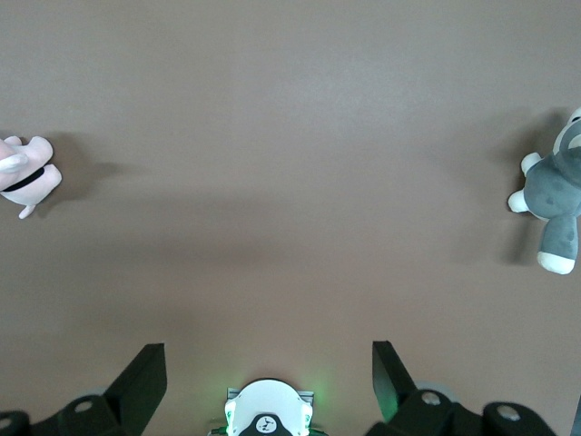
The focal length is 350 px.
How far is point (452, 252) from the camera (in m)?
0.68
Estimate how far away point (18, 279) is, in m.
0.69
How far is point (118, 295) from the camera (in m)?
0.70
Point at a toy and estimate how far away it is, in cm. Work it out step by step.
Position in the image: (27, 181)
Edges: (30, 140), (30, 213)
Span in pixels = 213 - 140 = 73 px
Physical span ≈ 13.1 cm
Distance from the camera = focal length * physical span / span in pixels = 350 * 13.1 / 73 = 62.8 cm
